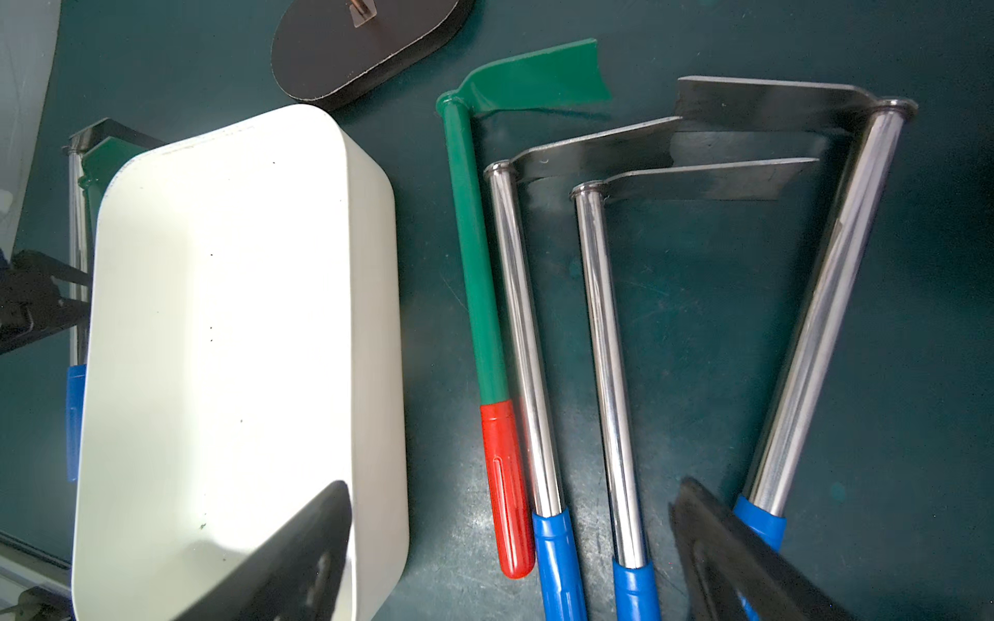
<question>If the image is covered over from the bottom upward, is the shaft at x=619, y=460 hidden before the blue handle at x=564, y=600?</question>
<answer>No</answer>
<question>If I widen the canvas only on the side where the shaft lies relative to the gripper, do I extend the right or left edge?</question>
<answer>Right</answer>
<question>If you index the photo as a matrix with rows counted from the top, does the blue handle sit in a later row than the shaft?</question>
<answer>Yes</answer>
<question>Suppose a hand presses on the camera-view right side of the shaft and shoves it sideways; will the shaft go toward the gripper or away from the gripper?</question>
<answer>Toward the gripper</answer>
